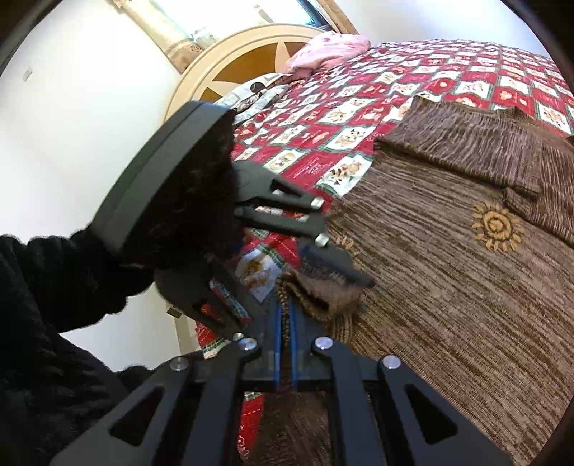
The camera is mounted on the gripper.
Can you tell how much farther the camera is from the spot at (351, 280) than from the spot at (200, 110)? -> 0.061 m.
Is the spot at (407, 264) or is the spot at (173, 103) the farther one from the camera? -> The spot at (173, 103).
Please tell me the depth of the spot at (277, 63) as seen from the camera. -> 1.130 m.
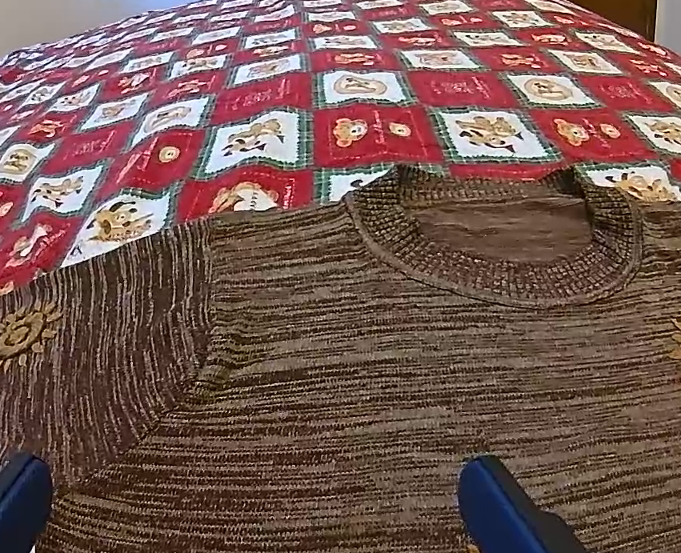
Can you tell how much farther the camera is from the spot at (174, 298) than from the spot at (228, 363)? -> 0.038 m.
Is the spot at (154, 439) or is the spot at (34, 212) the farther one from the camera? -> The spot at (34, 212).
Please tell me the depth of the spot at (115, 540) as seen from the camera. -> 0.149 m.
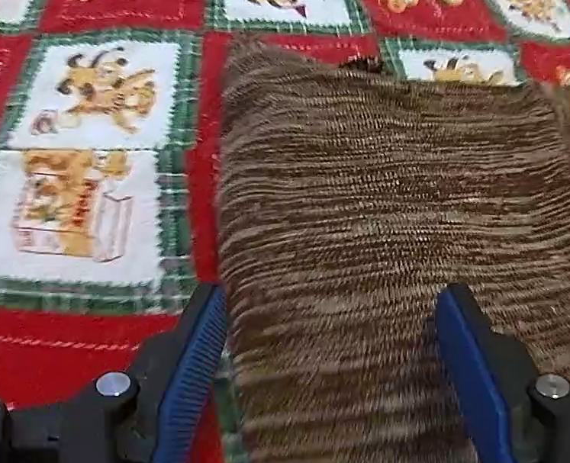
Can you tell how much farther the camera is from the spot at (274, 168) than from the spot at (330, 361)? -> 0.033 m.
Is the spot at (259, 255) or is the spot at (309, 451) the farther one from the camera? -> The spot at (259, 255).
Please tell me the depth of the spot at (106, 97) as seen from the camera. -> 0.199 m.
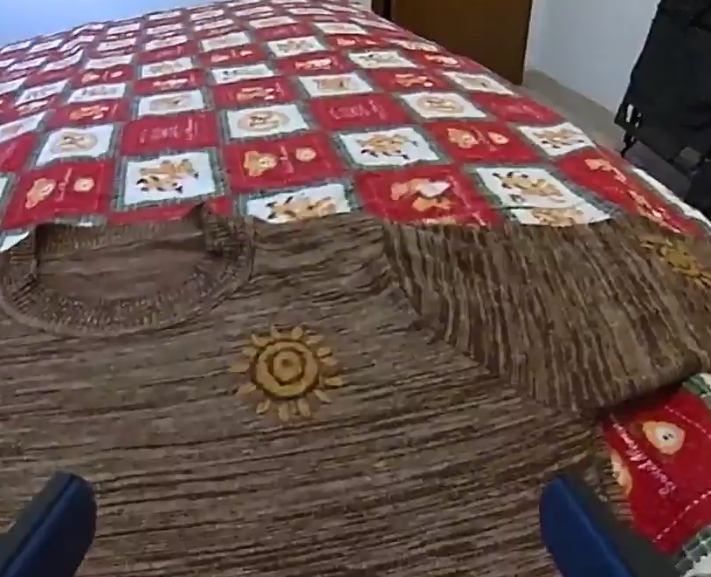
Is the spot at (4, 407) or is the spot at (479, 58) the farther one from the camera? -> The spot at (479, 58).
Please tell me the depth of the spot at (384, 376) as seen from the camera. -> 0.228 m.
